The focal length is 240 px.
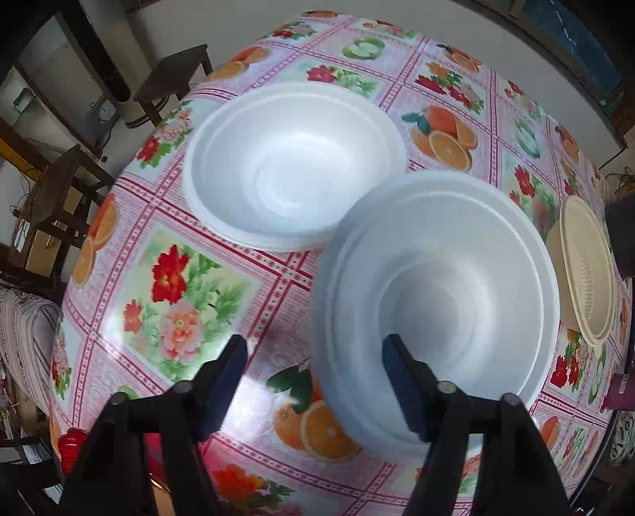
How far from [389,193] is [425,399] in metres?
0.09

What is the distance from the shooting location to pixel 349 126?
0.14 m

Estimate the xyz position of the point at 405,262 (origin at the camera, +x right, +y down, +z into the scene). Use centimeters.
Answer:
(5.1, -0.6, 12.9)

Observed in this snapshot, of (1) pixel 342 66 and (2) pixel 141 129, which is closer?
(1) pixel 342 66

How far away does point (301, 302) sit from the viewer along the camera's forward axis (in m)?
0.15

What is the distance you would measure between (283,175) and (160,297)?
122 millimetres

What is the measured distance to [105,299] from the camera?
0.460 ft

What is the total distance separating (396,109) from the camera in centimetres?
18.4

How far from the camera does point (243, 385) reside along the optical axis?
0.14 m

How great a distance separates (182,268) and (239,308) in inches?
2.00

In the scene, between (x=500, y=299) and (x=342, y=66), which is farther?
(x=342, y=66)

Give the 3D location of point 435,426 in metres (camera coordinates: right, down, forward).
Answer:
(0.040, 0.050, 0.061)

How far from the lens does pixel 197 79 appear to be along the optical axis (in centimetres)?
102.5

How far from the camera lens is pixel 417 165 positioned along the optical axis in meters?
0.17

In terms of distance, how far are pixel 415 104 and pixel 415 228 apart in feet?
0.56

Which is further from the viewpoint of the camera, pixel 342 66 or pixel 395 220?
pixel 342 66

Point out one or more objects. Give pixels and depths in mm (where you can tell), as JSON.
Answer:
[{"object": "white foam bowl", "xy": [468, 262], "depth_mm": 126}, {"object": "cream bowl", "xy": [587, 273]}]

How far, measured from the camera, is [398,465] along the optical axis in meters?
0.12
